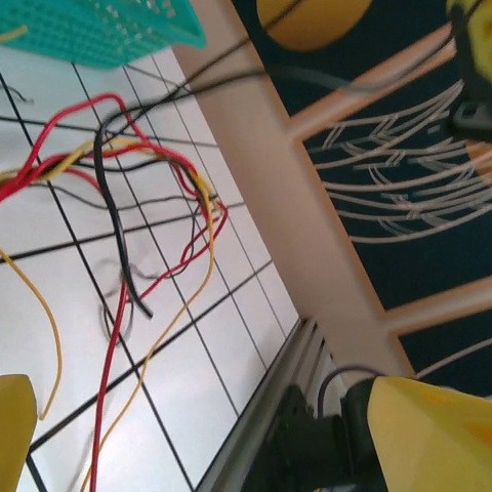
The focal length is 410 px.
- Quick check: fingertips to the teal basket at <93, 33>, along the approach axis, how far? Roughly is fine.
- 30 cm
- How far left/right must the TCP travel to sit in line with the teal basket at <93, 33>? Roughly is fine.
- left 9 cm
